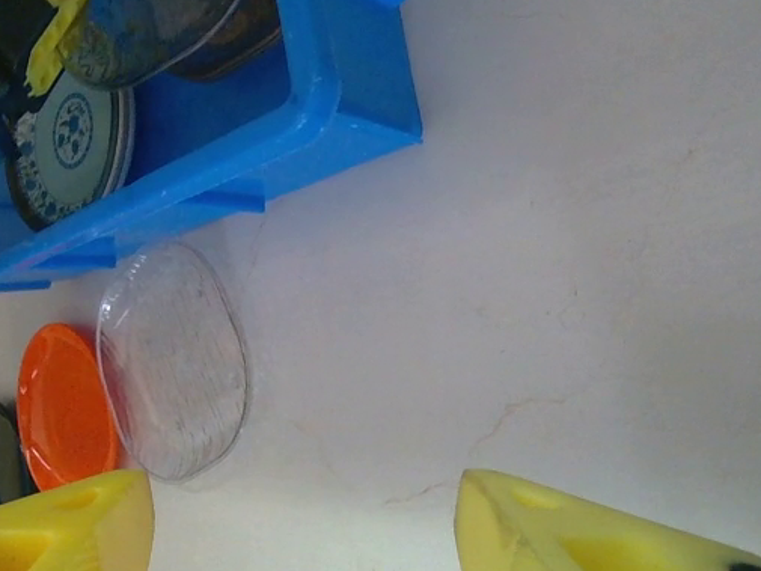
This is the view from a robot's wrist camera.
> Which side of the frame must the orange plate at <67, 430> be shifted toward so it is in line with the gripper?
Right.
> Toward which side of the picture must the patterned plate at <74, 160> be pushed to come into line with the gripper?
Right.
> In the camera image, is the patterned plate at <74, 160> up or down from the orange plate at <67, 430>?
Up.
